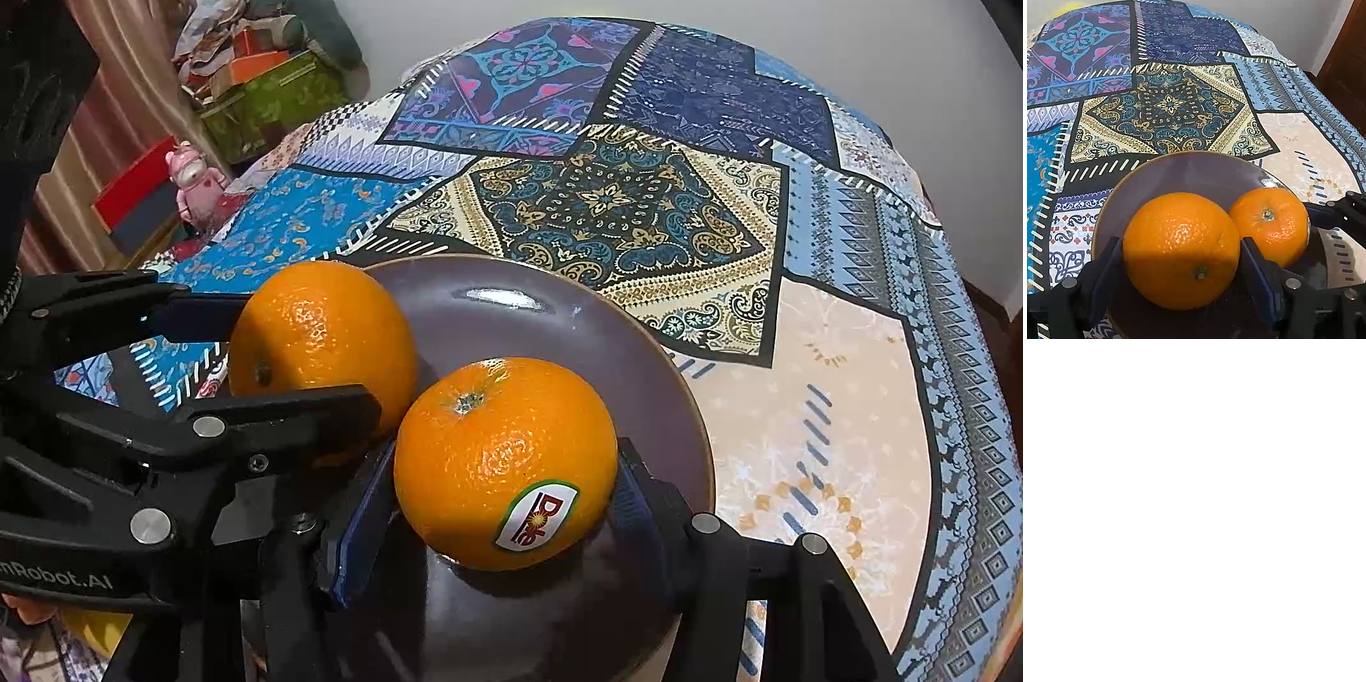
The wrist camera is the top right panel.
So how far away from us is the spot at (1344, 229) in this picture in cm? 13
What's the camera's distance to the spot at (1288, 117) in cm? 29
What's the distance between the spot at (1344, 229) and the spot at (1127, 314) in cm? 16
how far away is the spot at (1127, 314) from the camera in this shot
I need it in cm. 10
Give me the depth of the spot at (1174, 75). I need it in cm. 29
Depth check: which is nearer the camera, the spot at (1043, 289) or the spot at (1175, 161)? spot at (1043, 289)
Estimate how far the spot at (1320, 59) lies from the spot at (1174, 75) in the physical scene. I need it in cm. 214
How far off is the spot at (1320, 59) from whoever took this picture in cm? 167
